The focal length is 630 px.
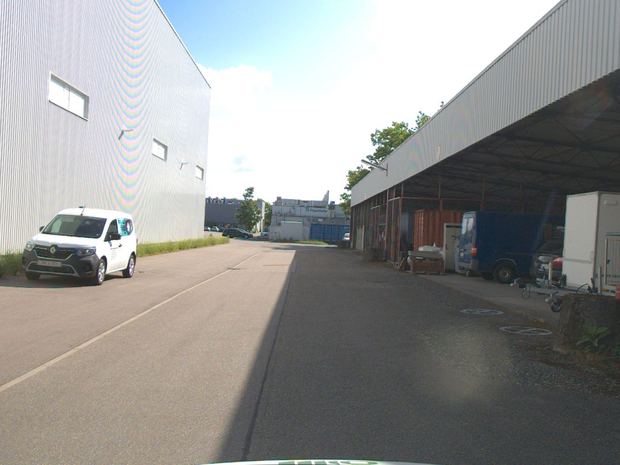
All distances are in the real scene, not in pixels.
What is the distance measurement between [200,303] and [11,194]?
1089 centimetres

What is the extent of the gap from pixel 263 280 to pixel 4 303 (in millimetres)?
9246

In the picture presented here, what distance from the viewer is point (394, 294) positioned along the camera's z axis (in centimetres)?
1608

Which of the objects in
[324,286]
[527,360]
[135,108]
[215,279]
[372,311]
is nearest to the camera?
[527,360]

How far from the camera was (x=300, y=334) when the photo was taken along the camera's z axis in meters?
9.44

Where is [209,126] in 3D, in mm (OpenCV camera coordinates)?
(-9866, -9918, 61031)

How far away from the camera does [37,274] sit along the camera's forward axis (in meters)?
14.8

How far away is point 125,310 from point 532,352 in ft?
23.9

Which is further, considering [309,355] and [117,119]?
[117,119]

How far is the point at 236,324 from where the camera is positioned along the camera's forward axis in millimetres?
10241

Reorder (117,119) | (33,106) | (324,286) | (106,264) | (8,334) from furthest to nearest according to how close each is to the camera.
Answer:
(117,119), (33,106), (324,286), (106,264), (8,334)

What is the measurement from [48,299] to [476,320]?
8.22m

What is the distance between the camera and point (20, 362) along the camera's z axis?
7187 mm

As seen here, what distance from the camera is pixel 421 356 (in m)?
7.94

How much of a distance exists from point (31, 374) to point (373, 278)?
621 inches

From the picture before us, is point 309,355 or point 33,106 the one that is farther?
point 33,106

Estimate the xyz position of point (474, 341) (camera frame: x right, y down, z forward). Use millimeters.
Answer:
(2359, 1492, 9047)

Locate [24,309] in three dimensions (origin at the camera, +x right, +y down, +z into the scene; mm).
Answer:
(-4957, 1278, 10772)

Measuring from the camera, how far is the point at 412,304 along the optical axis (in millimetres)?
13886

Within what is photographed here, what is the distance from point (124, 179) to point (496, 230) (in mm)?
20578

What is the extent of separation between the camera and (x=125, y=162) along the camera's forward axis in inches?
1312

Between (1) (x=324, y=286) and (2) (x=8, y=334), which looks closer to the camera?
(2) (x=8, y=334)

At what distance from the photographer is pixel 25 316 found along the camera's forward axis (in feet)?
33.3
